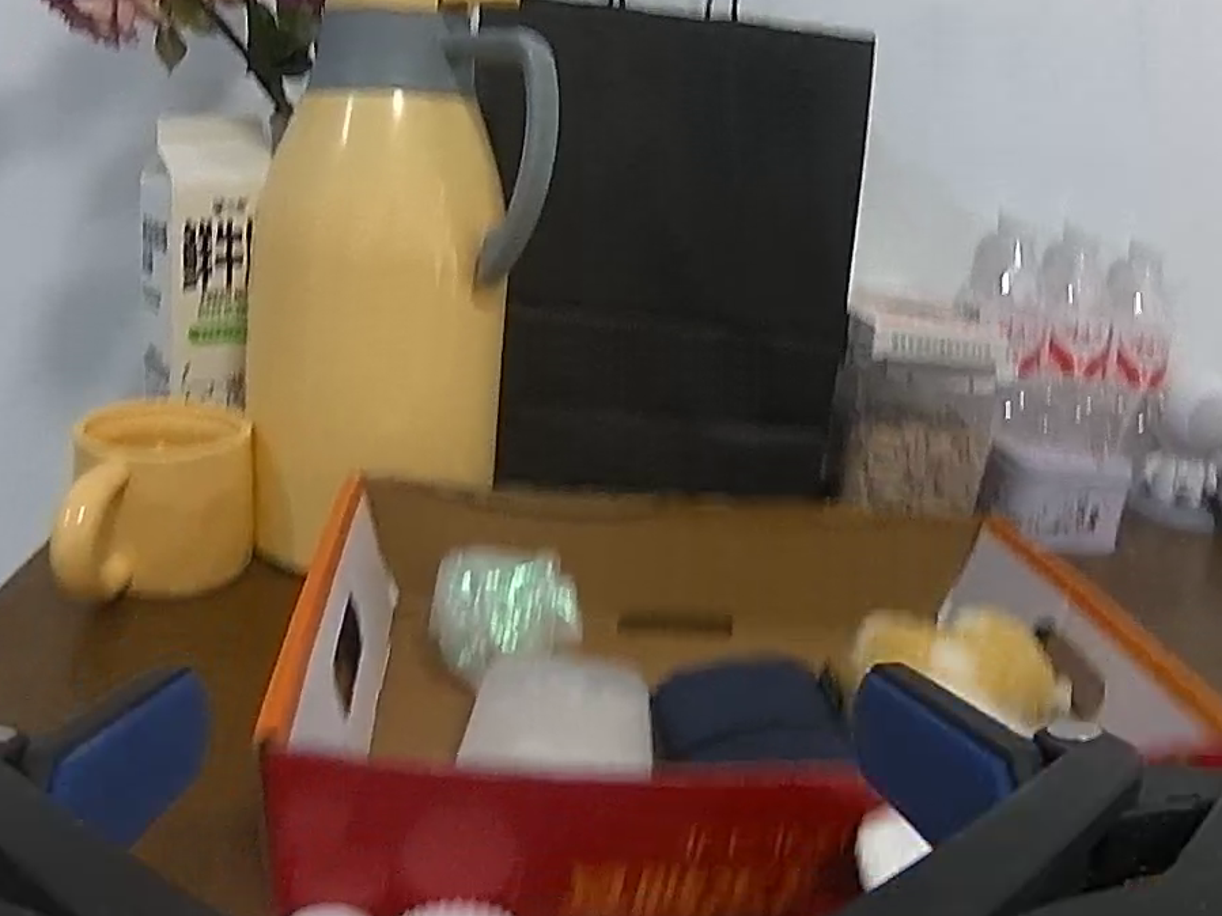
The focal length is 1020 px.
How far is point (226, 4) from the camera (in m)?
0.601
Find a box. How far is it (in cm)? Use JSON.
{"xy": [568, 862], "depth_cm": 27.2}
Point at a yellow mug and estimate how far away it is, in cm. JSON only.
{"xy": [161, 515], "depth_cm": 47.4}
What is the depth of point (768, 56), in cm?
60.0
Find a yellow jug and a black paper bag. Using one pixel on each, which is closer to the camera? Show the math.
Yellow jug: at (385, 277), depth ≈ 49.0 cm
Black paper bag: at (677, 250), depth ≈ 63.7 cm
Comparison: 49.0 < 63.7
Closer: yellow jug
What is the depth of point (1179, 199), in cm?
72.8
